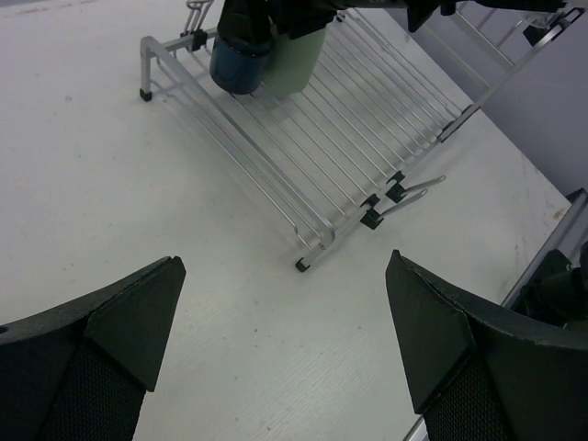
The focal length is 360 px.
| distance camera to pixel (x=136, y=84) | 46.2 centimetres |
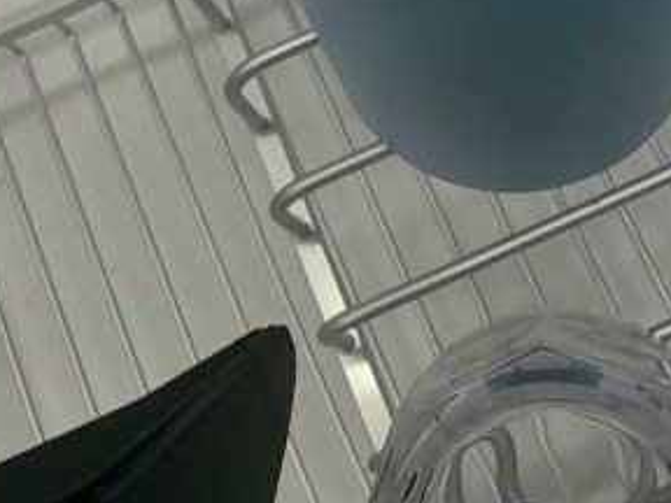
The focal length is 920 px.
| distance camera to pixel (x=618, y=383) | 11.1 centimetres |
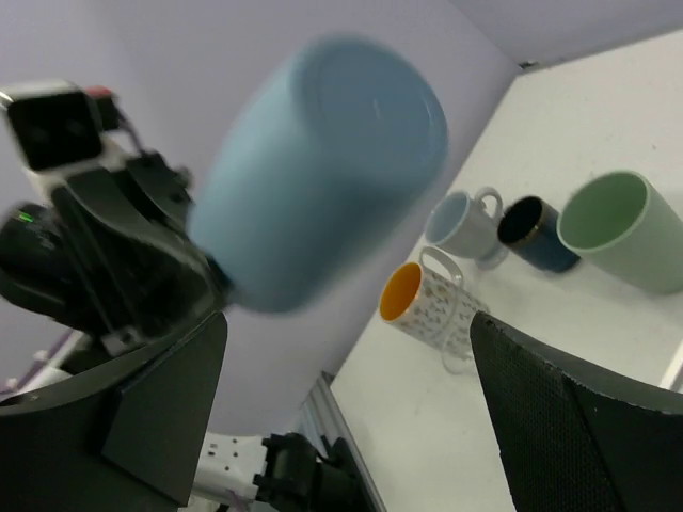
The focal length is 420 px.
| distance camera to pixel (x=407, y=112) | 12.8 centimetres |
